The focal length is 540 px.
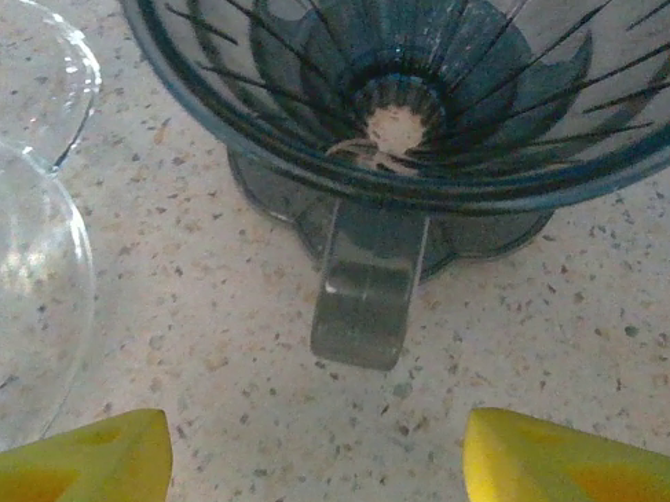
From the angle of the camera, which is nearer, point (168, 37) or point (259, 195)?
point (168, 37)

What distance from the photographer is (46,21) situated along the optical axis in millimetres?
174

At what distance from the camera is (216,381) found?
0.468 feet

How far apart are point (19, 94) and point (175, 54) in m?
0.12

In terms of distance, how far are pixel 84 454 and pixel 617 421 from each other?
127mm

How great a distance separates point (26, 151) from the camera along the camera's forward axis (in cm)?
16.1

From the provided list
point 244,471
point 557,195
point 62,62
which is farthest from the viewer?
point 62,62

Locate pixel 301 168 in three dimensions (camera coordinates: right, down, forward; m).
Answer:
(-0.005, -0.011, 0.073)

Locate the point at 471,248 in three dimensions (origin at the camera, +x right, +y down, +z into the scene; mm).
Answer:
(35, -1, 141)

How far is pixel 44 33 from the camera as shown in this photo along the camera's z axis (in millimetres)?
172

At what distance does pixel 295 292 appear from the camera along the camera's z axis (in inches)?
5.88

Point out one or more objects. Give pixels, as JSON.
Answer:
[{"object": "smoky translucent plastic dripper", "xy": [416, 52]}]

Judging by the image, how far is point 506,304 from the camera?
149 mm

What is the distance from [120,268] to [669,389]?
5.92 inches

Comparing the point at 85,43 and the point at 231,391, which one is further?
the point at 85,43

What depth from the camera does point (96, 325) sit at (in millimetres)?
146

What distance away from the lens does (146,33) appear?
0.08 meters

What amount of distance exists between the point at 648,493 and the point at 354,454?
3.13 inches
